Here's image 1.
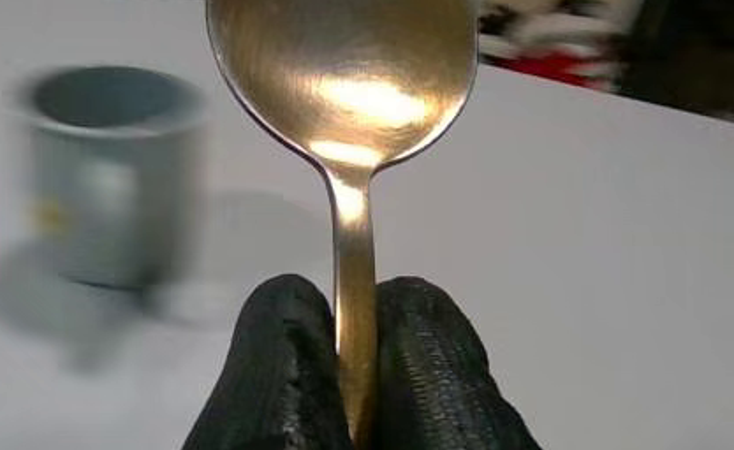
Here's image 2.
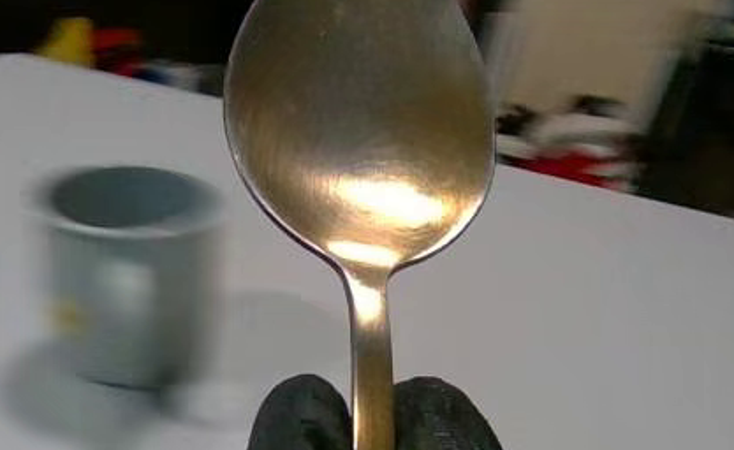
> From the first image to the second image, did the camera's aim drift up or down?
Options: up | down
up
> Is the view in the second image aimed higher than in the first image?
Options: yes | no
yes
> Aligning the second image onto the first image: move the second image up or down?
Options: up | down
up
